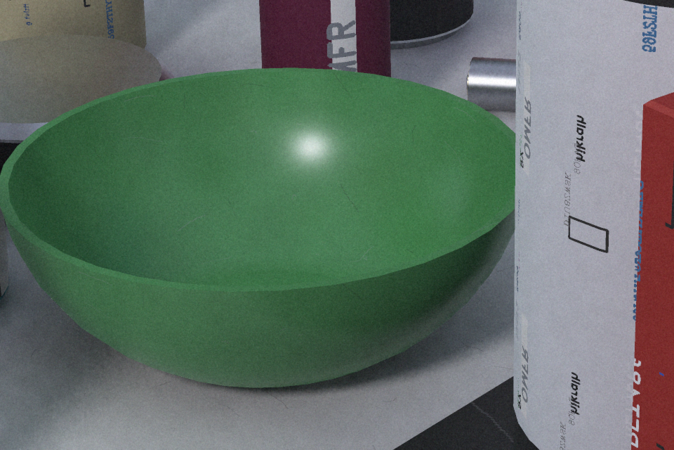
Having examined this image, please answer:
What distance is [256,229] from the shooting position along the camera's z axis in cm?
69.6

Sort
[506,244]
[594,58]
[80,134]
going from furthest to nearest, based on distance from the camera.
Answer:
[80,134]
[506,244]
[594,58]

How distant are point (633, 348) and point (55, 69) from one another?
319 mm

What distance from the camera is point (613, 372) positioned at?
1.608 ft

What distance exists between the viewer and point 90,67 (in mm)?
753

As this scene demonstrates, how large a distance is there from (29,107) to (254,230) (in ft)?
0.286

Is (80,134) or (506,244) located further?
(80,134)

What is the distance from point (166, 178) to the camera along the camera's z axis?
2.280 ft

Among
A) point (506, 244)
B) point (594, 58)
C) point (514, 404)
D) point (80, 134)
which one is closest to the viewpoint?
point (594, 58)

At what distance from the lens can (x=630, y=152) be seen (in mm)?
466

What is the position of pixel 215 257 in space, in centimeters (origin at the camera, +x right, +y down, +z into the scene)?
(-3.7, 1.0, 68.9)

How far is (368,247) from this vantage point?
685 mm

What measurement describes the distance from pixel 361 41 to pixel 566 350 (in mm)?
278

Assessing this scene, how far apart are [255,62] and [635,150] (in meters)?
0.395

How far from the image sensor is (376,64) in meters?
0.766

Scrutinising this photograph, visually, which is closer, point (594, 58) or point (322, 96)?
point (594, 58)

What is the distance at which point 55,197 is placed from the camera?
2.179 feet

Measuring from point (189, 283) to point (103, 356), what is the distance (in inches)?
1.67

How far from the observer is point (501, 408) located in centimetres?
61.3

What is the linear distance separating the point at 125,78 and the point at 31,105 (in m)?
0.035

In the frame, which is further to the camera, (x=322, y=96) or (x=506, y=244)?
(x=322, y=96)

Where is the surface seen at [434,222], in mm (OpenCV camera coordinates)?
(29, -1, 676)

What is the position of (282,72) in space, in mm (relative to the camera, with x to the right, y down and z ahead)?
(-17, -47, 701)
